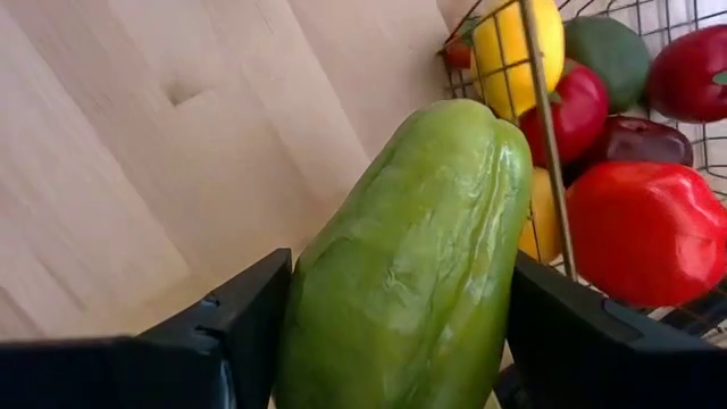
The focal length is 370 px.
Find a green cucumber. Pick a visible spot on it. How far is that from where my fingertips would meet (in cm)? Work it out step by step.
Where the fingertips would meet: at (400, 268), depth ≈ 10.9 cm
Green cucumber: at (409, 256), depth ≈ 8.0 cm
Ahead = object depth - fingertip depth = 8.0 - 10.9 = -2.9 cm
Right of the fingertips ≈ -0.1 cm
Down from the fingertips ≈ -0.7 cm
Total distance = sqrt(ahead^2 + right^2 + down^2) = sqrt((-2.9)^2 + (-0.1)^2 + (-0.7)^2) = 3.0 cm
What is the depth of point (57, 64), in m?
0.220
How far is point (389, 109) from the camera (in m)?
0.267
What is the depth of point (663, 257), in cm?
19.5
